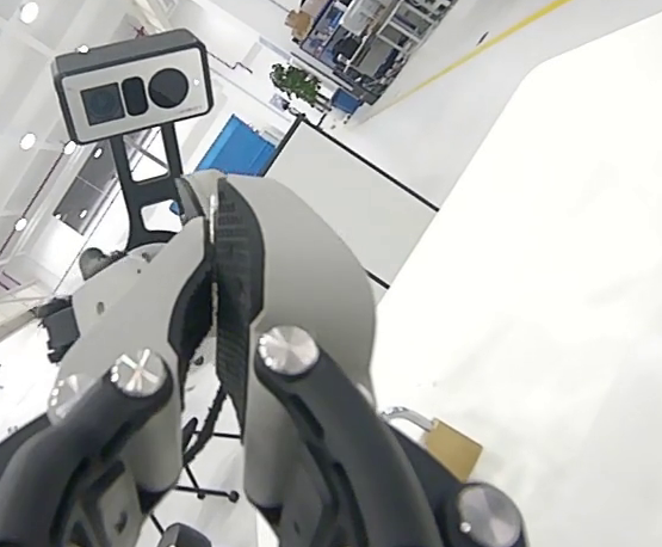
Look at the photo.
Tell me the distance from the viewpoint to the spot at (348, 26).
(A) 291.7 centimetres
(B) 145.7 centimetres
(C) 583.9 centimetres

(C) 583.9 centimetres

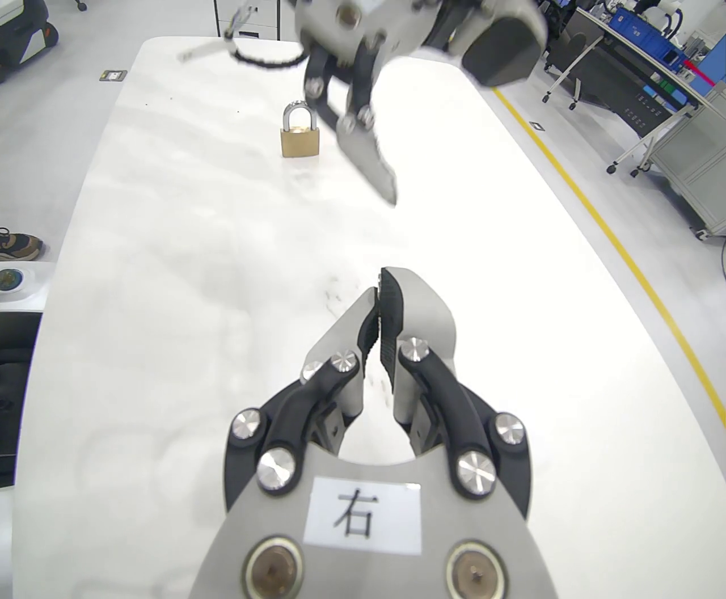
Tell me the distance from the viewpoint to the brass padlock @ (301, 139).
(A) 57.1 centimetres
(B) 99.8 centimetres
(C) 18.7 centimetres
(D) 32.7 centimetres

(D) 32.7 centimetres

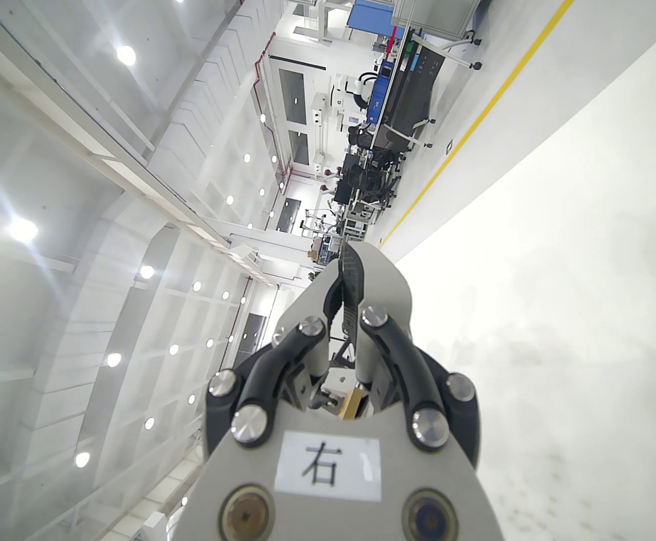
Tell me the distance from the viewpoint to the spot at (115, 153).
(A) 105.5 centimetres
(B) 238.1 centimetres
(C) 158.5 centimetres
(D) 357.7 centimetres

(B) 238.1 centimetres

